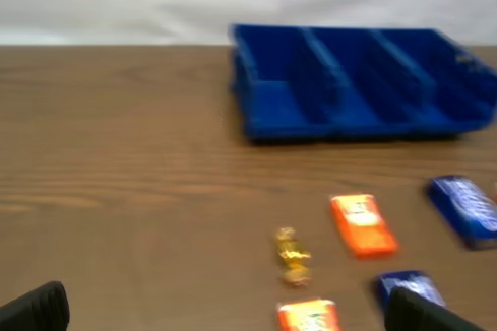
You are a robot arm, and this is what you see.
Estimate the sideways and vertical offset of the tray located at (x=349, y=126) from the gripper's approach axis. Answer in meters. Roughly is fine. 0.13 meters right, 0.03 meters down
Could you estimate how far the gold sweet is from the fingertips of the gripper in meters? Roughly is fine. 0.19 meters
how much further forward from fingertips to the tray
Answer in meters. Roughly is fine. 0.29 meters
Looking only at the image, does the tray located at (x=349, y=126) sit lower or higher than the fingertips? higher
